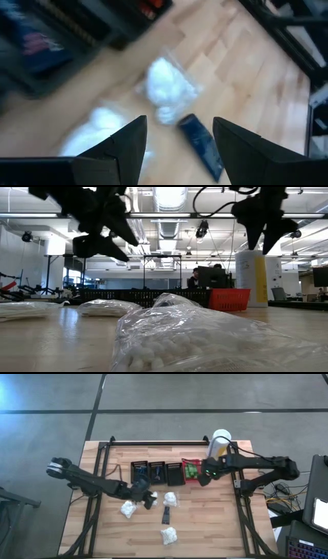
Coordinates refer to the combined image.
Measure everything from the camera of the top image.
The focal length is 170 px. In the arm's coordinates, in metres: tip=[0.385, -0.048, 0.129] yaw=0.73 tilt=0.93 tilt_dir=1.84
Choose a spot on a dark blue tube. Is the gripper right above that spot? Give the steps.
Dark blue tube: pixel (202, 146)
Where the gripper would land: (124, 146)
Error right in the image ≈ 0.102 m
Error up in the image ≈ 0.004 m
Image right, in the arm's axes = (cos(yaw), sin(yaw)) = (cos(0.73), sin(0.73)) = (0.745, 0.667)
Image up, in the arm's axes = (-sin(yaw), cos(yaw)) = (-0.667, 0.745)
Move = error right * image right + error up * image up = 0.102 * (0.745, 0.667) + 0.004 * (-0.667, 0.745) = (0.073, 0.071) m
Goal = tip + move = (0.385, -0.048) + (0.073, 0.071) = (0.458, 0.023) m
Distance to move = sqrt(0.073^2 + 0.071^2) = 0.102 m
Lined up (within 0.02 m)? 0.102 >= 0.02, so no
